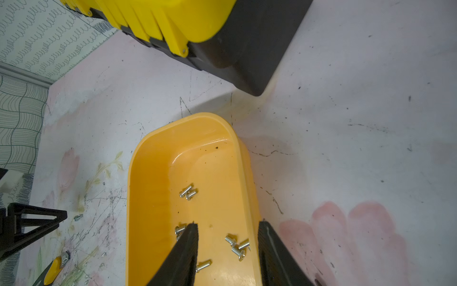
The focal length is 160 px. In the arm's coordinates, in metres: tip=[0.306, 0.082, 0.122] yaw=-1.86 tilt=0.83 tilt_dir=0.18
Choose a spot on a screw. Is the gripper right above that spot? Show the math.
Screw: pixel (240, 252)
Going straight down, the gripper lands at: (249, 218)
Error right in the image: about -0.034 m
Error up in the image: about -0.047 m
Image right, in the arm's axes = (cos(yaw), sin(yaw)) = (cos(-1.86), sin(-1.86)) = (-0.285, -0.958)
Image up, in the arm's axes = (-sin(yaw), cos(yaw)) = (0.958, -0.285)
Move = error right * image right + error up * image up = -0.034 * (-0.285, -0.958) + (-0.047) * (0.958, -0.285) = (-0.035, 0.046) m
Goal = tip + move = (0.306, 0.082) + (-0.035, 0.046) = (0.271, 0.128) m
Length of the move = sqrt((-0.035)^2 + 0.046^2) = 0.058 m
Lined up (within 0.02 m)? 0.058 >= 0.02, so no
